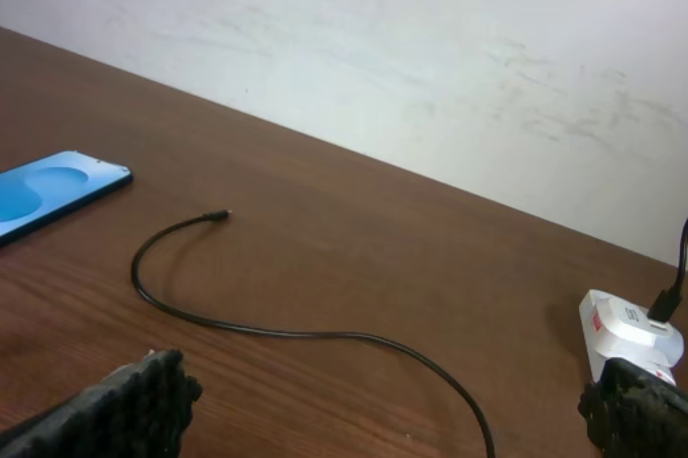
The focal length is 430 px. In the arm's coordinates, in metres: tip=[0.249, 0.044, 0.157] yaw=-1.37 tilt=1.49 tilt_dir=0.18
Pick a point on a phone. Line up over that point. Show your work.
Phone: pixel (43, 190)
Where the gripper would land: below the image
Offset right in the image ≈ -0.272 m
Offset up in the image ≈ 0.264 m
Image right, in the arm's axes = (cos(yaw), sin(yaw)) = (cos(-1.37), sin(-1.37)) = (0.199, -0.980)
Image up, in the arm's axes = (-sin(yaw), cos(yaw)) = (0.980, 0.199)
Move = offset right × image right + offset up × image up = -0.272 × (0.199, -0.980) + 0.264 × (0.980, 0.199) = (0.205, 0.319) m
New position = tip + move = (0.249, 0.044) + (0.205, 0.319) = (0.454, 0.363) m
Length of the move = √(0.205² + 0.319²) = 0.379 m
Lined up already (within 0.02 m)? 0.379 ≥ 0.02, so no
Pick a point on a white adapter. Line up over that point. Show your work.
White adapter: pixel (624, 336)
Where the gripper would land: below the image
Offset right in the image ≈ 0.221 m
Offset up in the image ≈ 0.187 m
Image right, in the arm's axes = (cos(yaw), sin(yaw)) = (cos(-1.37), sin(-1.37)) = (0.199, -0.980)
Image up, in the arm's axes = (-sin(yaw), cos(yaw)) = (0.980, 0.199)
Move = offset right × image right + offset up × image up = 0.221 × (0.199, -0.980) + 0.187 × (0.980, 0.199) = (0.227, -0.179) m
New position = tip + move = (0.249, 0.044) + (0.227, -0.179) = (0.476, -0.135) m
Length of the move = √(0.227² + (-0.179)²) = 0.289 m
Lined up already (within 0.02 m)? 0.289 ≥ 0.02, so no
